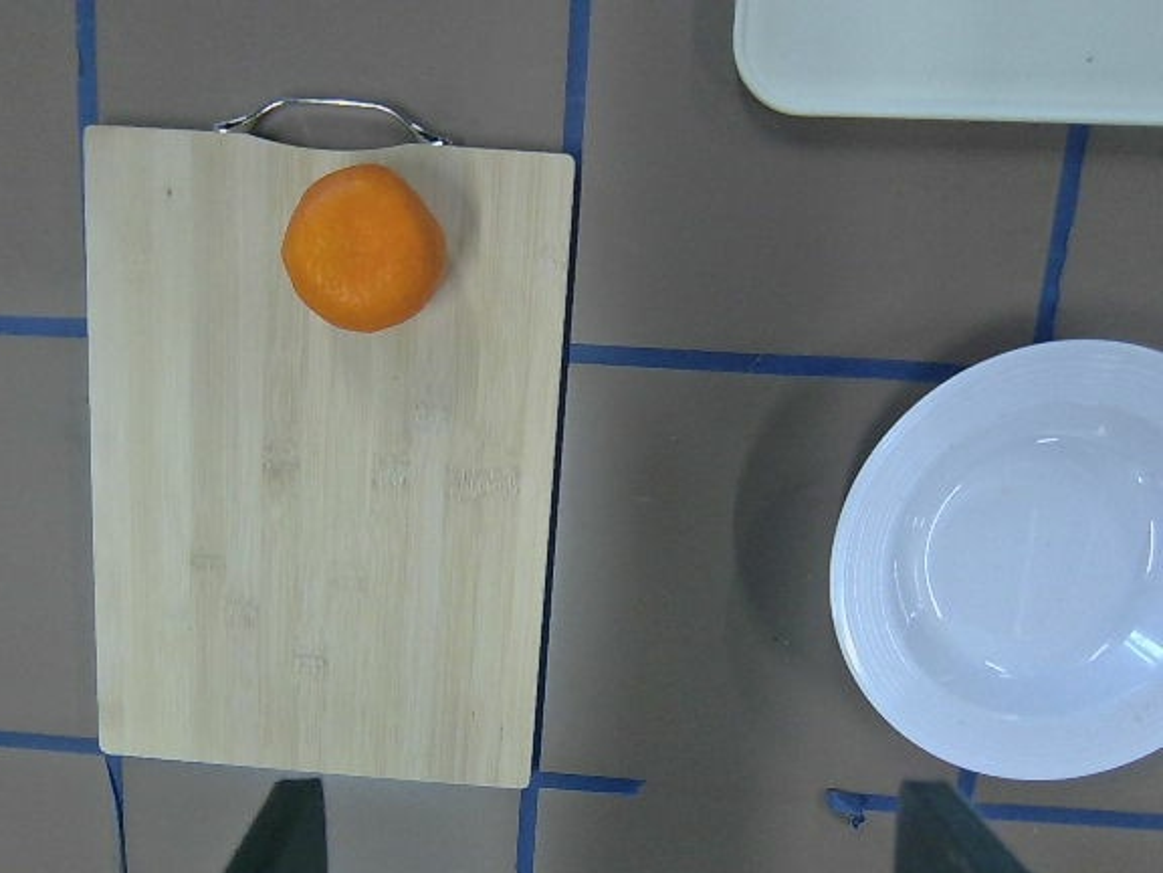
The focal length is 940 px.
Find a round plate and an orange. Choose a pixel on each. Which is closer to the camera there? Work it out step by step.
Round plate: at (998, 546), depth ~ 48.4 cm
Orange: at (362, 253), depth ~ 39.8 cm
Comparison: 39.8 < 48.4
Closer to the camera: orange
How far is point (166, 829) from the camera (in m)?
0.549
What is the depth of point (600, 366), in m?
0.481
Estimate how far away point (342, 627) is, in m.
0.505
